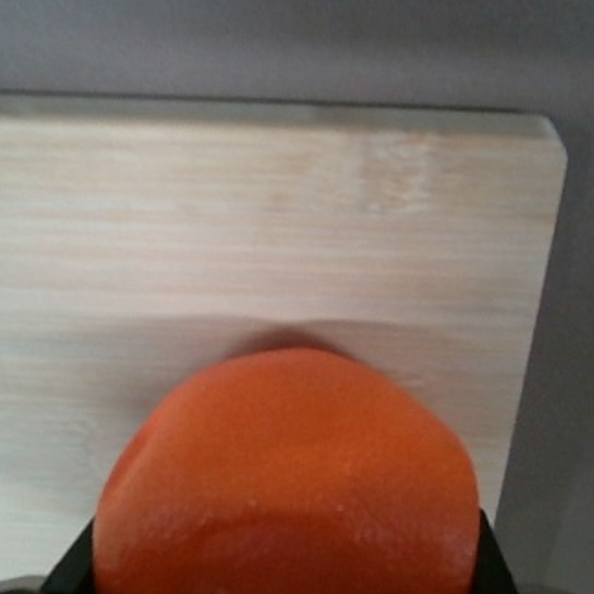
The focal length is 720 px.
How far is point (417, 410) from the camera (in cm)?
13.6
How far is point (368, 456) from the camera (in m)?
0.121
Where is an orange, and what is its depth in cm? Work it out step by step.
Position in the image: (288, 521)
Endpoints: (95, 536), (476, 536)
Size in pixels = 476 - 95 = 381 px
Real size ≈ 6.6 cm
Distance from the camera = focal length · real size / size in pixels = 720 · 6.6 / 381 = 12.5 cm
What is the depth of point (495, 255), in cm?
14.3
